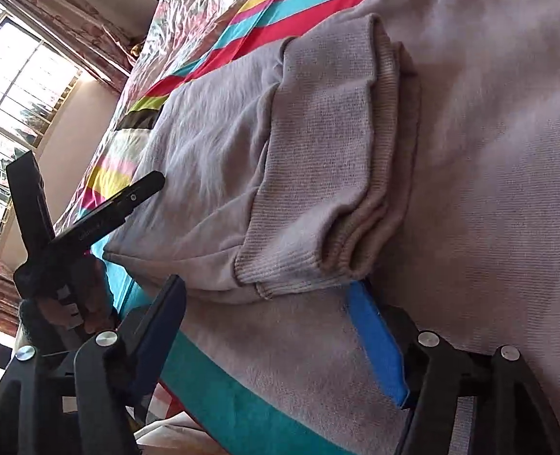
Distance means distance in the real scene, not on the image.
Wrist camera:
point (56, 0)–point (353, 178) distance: 258.1 cm.
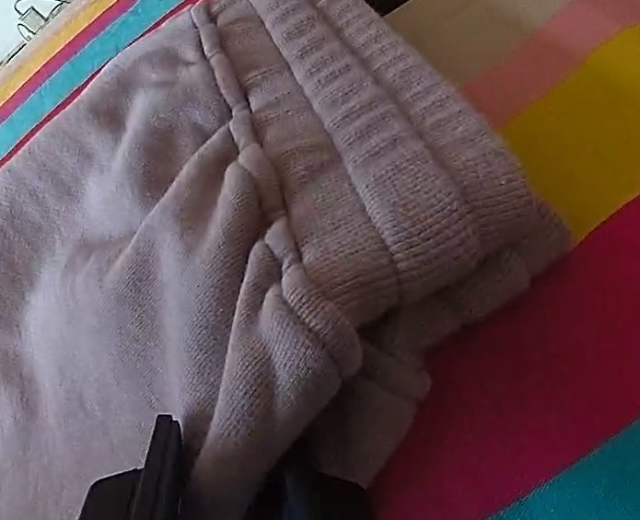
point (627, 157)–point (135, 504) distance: 14.0 cm.
